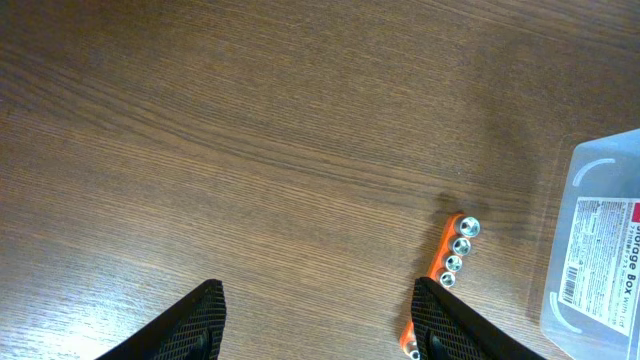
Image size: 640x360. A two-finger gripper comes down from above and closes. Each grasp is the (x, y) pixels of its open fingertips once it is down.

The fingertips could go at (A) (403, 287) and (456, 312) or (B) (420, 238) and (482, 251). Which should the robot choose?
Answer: B

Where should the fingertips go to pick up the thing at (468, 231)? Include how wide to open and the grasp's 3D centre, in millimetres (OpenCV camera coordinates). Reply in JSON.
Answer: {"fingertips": [[429, 235], [473, 256]], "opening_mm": 40, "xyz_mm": [106, 53, 264]}

